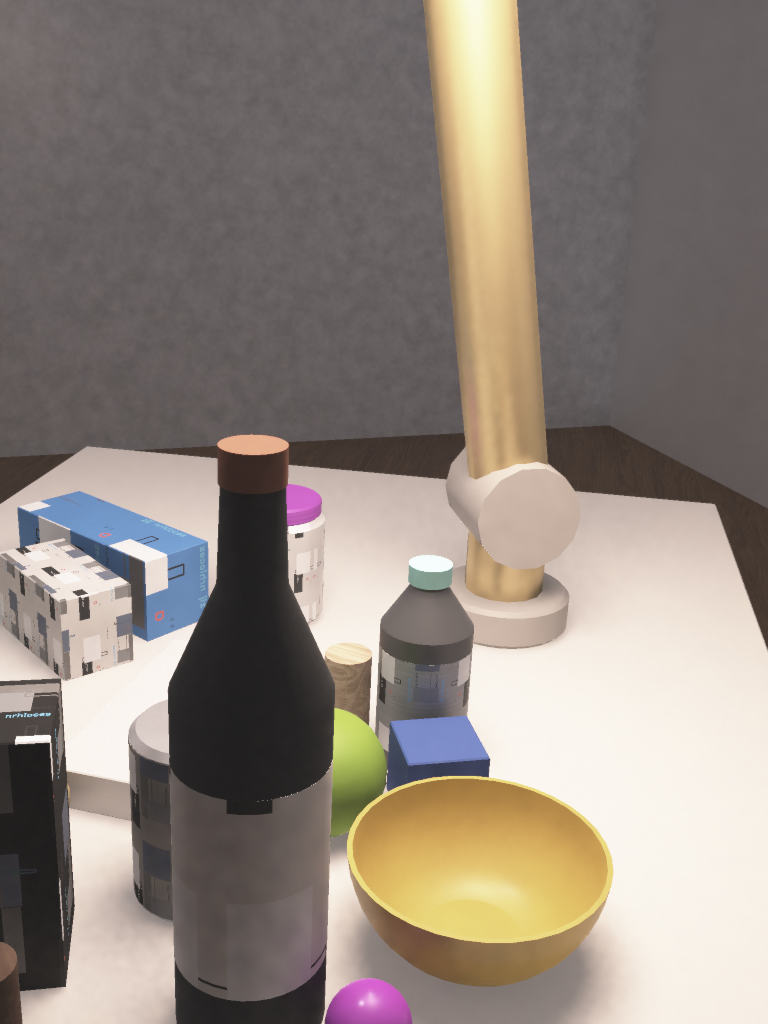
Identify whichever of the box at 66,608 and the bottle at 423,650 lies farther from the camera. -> the box
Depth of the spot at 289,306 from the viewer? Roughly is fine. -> 422 centimeters
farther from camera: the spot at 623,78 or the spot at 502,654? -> the spot at 623,78
